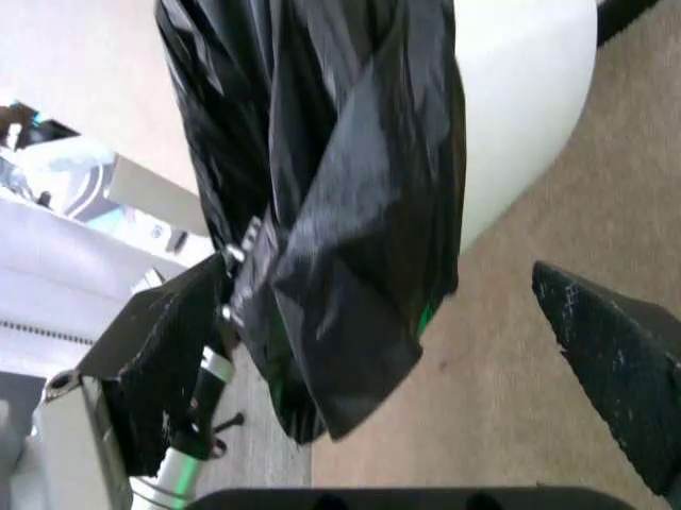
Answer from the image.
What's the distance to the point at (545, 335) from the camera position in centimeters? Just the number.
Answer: 48.8
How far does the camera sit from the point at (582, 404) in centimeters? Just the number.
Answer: 43.4
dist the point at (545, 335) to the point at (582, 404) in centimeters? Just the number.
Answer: 8.0
